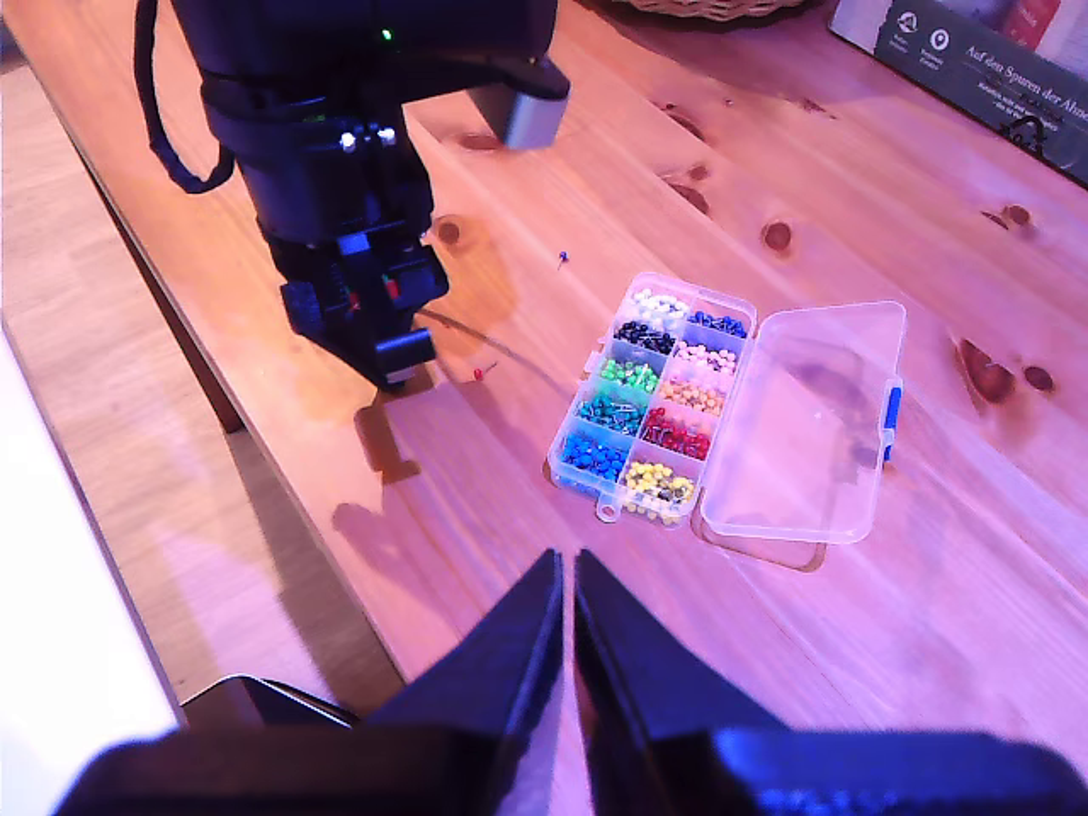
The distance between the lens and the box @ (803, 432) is 35.6 cm.
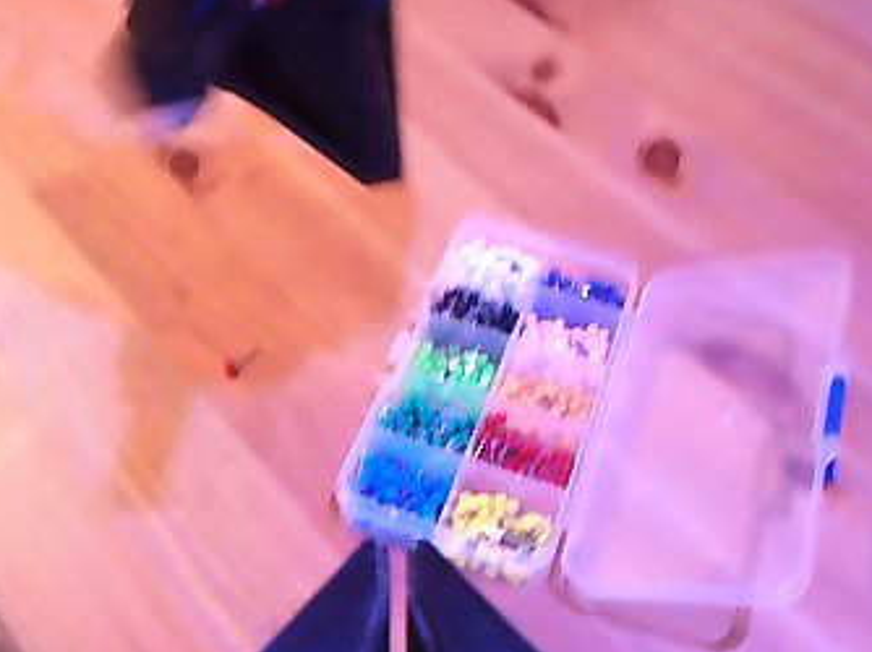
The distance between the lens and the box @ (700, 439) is 37.3 cm.
